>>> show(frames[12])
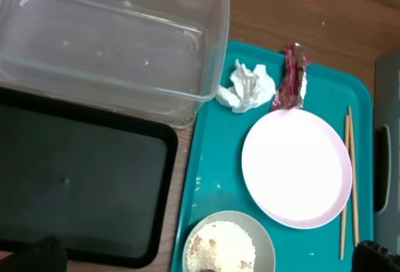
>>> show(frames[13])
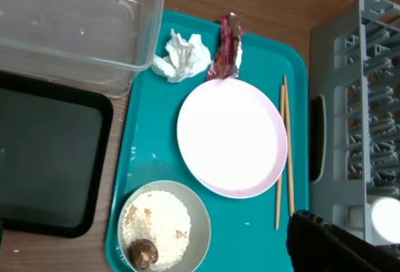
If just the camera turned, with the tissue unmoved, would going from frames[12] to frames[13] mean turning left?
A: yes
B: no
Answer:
B
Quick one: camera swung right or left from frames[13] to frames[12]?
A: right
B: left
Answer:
B
